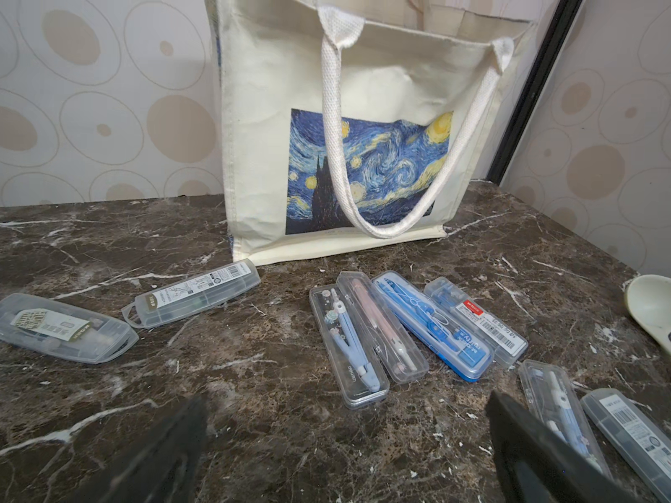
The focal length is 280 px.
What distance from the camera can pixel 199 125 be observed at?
0.500 metres

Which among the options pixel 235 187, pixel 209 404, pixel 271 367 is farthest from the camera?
pixel 235 187

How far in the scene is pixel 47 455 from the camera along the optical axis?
214 mm

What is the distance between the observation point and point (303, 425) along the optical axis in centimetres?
24.4

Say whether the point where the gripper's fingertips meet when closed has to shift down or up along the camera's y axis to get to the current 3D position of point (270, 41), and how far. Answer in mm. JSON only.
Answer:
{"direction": "up", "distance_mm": 207}

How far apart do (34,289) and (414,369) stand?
16.75 inches

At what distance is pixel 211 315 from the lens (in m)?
0.324

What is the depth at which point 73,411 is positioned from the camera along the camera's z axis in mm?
237

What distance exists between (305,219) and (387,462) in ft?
0.796

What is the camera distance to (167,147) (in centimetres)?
50.3

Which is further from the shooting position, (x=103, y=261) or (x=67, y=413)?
(x=103, y=261)

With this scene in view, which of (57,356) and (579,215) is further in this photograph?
(579,215)

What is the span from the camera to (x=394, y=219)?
0.404 m

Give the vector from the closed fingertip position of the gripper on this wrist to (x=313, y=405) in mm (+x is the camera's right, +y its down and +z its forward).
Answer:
(-23, 81, 161)

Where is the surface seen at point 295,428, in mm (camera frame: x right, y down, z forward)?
(-34, 141, 241)

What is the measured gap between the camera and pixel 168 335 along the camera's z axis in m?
0.299

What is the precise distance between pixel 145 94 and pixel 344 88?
37.1cm

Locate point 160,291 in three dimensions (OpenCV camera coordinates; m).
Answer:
(-0.193, 0.041, 0.319)

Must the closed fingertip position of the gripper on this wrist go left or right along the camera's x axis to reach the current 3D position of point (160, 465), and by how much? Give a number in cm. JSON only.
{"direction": "left", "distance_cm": 4.9}

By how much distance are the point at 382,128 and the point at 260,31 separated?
0.137m

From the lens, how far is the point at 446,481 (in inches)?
8.67

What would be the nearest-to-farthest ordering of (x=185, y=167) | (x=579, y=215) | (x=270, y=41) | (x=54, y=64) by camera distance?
(x=270, y=41) < (x=54, y=64) < (x=185, y=167) < (x=579, y=215)

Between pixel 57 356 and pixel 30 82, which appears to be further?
pixel 30 82

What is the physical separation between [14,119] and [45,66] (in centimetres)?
9.0

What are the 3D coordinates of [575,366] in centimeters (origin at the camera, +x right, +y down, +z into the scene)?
(27.7, 12.4, 31.3)

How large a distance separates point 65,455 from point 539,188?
0.903m

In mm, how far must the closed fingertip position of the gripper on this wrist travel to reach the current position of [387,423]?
186
